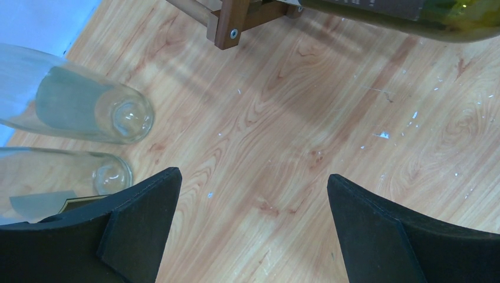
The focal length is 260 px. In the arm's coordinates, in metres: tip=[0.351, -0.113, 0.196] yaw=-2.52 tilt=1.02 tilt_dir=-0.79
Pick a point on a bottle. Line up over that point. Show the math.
Bottle: at (413, 14)
Spot straight below the gripper: (291, 177)
Gap right in the image ~ 0.089 m
Gap up in the image ~ 0.090 m
Image right, in the arm's axes = (cos(yaw), sin(yaw)) = (cos(-2.52), sin(-2.52)) = (-0.813, -0.582)
Image up, in the arm's axes = (-sin(yaw), cos(yaw)) = (0.582, -0.813)
Move = gap right * image right + gap up * image up = 0.089 * (-0.813, -0.582) + 0.090 * (0.582, -0.813) = (-0.020, -0.125) m
Goal = tip + move = (0.351, -0.113) + (-0.020, -0.125) = (0.331, -0.238) m
Length of the move = sqrt((-0.020)**2 + (-0.125)**2) = 0.127 m
Lined up already (within 0.02 m)? 0.127 >= 0.02, so no
